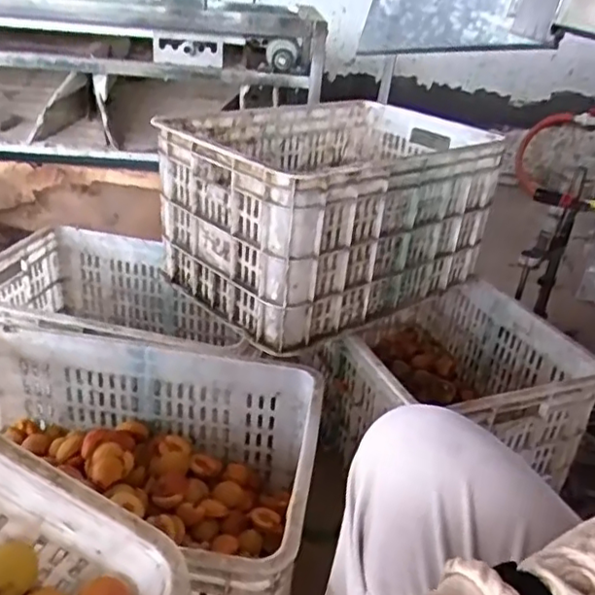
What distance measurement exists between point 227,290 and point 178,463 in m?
0.270

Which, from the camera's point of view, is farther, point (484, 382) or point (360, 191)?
point (484, 382)

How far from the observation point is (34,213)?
1.750 meters

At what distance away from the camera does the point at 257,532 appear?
87.7 cm

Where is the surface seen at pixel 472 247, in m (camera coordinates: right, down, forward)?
(0.332, -0.095, 1.171)

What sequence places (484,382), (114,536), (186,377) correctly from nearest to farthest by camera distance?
(114,536), (186,377), (484,382)

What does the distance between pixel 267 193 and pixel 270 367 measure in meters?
0.251

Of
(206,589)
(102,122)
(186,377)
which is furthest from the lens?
(102,122)

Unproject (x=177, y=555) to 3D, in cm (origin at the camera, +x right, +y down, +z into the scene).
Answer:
(-9.0, 19.4, 46.2)

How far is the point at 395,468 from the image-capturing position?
447mm

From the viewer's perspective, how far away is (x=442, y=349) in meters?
1.365

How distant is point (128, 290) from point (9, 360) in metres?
0.410

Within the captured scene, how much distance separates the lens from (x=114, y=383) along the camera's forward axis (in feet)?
3.077

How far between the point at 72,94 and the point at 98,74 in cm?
9.7

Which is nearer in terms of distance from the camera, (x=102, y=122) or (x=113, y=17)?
(x=102, y=122)

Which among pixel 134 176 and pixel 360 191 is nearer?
pixel 360 191

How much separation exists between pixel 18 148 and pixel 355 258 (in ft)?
3.742

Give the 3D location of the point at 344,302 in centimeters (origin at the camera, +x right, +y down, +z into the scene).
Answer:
(7.3, 0.8, 95.4)

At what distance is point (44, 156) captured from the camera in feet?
5.471

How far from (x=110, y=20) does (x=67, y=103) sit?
1.221 ft

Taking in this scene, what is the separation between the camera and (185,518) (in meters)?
0.833

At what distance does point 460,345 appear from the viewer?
1.309 m

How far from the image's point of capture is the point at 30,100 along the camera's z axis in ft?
5.947
